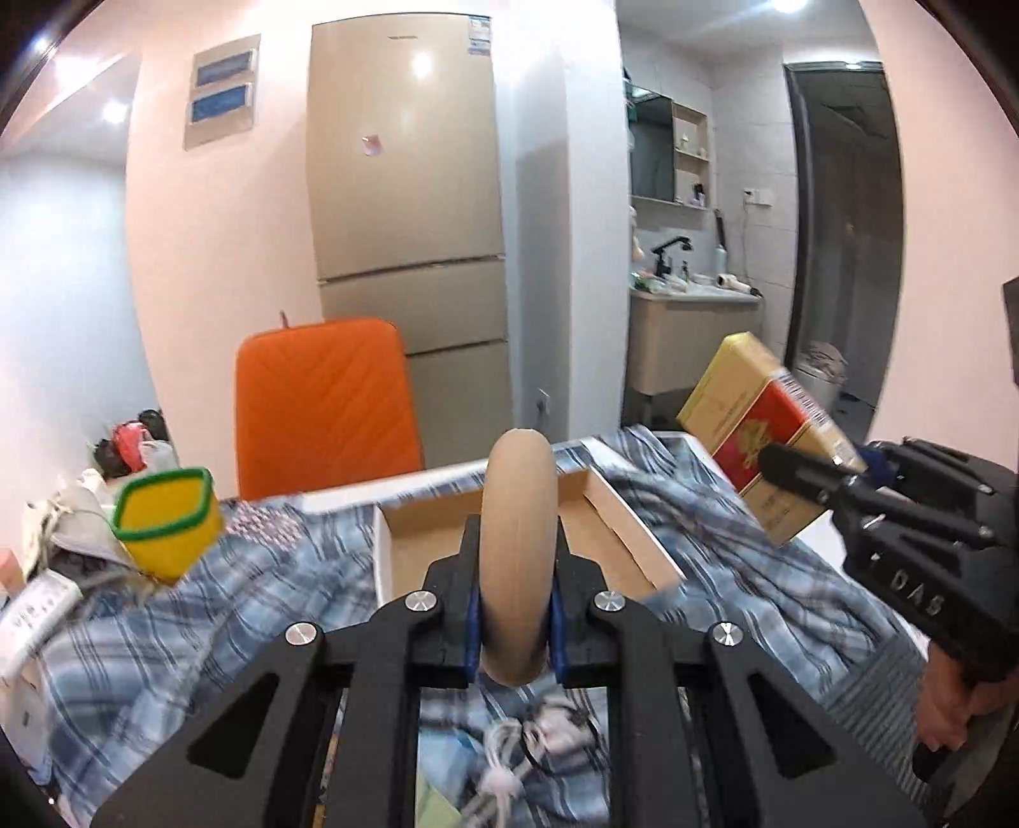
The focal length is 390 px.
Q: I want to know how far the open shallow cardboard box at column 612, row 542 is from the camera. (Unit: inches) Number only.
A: 14.9
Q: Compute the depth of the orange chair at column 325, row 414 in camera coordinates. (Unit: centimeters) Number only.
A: 63.4
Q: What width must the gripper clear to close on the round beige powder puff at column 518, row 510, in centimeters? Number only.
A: 1.7
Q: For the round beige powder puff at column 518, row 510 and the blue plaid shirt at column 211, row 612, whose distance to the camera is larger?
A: blue plaid shirt
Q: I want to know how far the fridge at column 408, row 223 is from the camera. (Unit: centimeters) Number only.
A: 89.4
